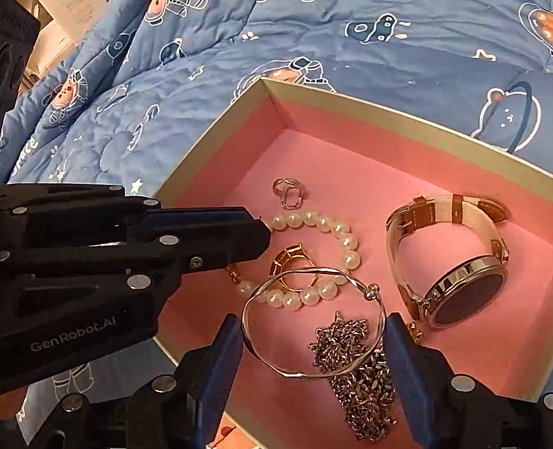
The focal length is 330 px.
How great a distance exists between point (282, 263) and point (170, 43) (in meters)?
0.338

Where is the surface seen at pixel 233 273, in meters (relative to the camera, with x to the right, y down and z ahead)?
(-0.025, 0.028, 0.183)

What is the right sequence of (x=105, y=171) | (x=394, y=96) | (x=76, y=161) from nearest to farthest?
(x=394, y=96)
(x=105, y=171)
(x=76, y=161)

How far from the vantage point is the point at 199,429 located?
65mm

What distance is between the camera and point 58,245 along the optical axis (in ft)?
0.399

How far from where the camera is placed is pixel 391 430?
0.119 metres

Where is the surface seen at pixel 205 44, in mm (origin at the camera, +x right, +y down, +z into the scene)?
(-89, -211, 340)

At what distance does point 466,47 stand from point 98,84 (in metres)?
0.460

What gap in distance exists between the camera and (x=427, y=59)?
20.8cm

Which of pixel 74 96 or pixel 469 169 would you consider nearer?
pixel 469 169

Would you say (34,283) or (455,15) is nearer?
(34,283)

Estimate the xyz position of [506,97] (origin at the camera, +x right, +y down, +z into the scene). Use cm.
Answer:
(13.8, -8.0, 15.4)

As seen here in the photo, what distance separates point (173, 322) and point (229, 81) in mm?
219

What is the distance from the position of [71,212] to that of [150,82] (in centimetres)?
30.1

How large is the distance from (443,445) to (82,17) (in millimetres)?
808

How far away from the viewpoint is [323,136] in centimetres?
20.3

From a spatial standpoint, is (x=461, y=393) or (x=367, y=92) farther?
(x=367, y=92)

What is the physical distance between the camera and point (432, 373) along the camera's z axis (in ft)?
0.254

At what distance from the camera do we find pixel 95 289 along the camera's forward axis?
7.9cm

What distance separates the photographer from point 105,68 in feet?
1.265

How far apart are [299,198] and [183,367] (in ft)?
0.412

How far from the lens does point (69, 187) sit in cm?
14.2

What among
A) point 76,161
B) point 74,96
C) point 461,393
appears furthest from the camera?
point 74,96
